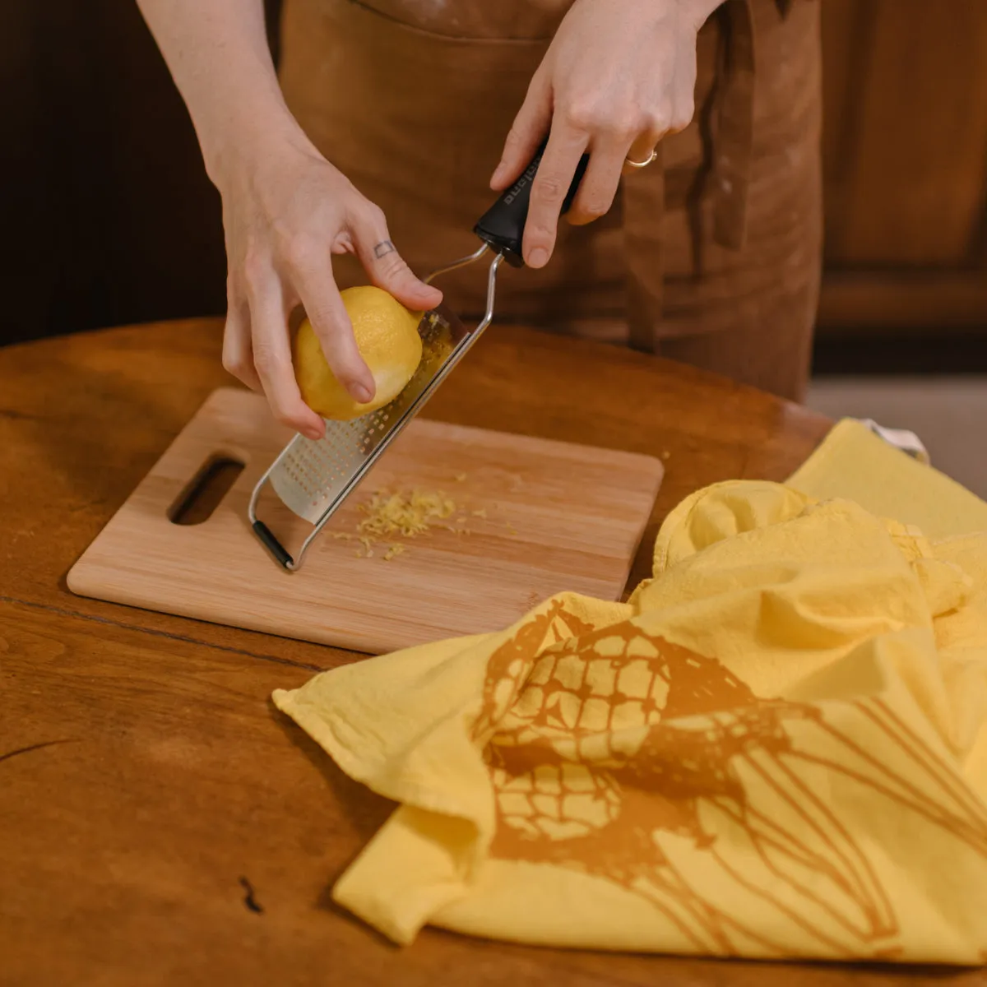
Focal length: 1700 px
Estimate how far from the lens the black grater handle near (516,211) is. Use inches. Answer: That's 37.1 in.
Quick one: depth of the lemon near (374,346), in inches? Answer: Somewhere near 36.2 in.
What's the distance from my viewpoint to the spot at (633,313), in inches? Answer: The camera is 45.1 in from the spot at (633,313).
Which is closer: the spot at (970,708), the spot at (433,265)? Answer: The spot at (970,708) is closest.
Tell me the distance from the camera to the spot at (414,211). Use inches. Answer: Looks like 45.2 in.
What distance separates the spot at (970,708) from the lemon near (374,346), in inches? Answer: ~14.2 in
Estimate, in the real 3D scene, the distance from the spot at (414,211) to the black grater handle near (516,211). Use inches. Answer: I get 8.7 in.
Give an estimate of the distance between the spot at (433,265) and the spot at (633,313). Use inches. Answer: The distance is about 5.5 in.
